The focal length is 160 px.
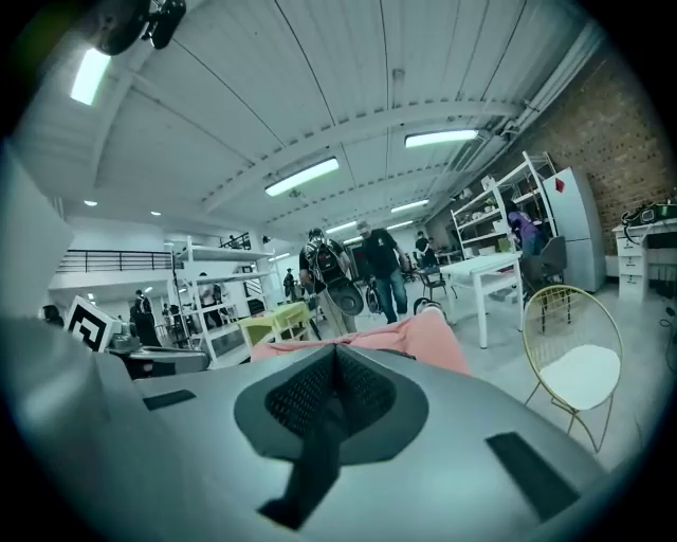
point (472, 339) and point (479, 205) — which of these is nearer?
point (472, 339)

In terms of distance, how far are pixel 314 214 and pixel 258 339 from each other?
3673 millimetres

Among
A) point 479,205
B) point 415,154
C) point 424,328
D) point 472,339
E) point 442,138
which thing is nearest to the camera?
point 424,328

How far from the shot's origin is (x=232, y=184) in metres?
2.167

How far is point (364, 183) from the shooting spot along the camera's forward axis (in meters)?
3.485

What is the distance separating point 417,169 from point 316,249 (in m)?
3.296

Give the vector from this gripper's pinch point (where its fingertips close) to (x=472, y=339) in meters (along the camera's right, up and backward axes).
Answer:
(1.526, -0.736, -1.312)

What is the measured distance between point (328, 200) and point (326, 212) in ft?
2.432

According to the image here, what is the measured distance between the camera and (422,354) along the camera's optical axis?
342 mm

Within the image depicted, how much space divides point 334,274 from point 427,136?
230.4 centimetres

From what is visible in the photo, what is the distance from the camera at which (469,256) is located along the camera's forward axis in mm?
3539

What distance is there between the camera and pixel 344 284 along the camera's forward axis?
1757mm

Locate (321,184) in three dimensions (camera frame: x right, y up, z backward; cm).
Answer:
(-37.1, 181.1, -315.6)

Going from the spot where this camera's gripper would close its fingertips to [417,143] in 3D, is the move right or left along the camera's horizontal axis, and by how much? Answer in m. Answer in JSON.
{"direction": "right", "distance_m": 1.137}

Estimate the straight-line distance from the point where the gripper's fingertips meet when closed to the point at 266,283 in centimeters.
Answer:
401.6

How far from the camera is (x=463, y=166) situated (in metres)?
2.689

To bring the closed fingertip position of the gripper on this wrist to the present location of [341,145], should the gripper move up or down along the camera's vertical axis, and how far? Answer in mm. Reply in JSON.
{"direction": "up", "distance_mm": 1994}

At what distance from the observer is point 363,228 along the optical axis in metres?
2.092

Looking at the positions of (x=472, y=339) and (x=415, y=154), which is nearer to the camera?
(x=472, y=339)

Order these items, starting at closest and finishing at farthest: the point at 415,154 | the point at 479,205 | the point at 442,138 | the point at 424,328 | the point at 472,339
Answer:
the point at 424,328 → the point at 472,339 → the point at 442,138 → the point at 415,154 → the point at 479,205

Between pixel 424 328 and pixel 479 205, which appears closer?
pixel 424 328

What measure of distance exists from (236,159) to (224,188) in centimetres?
66.6

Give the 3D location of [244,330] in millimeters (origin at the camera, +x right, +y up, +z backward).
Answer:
(-1219, -795, -1839)

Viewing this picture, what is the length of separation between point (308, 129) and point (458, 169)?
3457 mm

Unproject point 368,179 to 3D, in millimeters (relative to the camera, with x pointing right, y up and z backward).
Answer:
(688, 2065, -3335)

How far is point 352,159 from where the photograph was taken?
2.533 meters

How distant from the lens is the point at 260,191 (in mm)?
2770
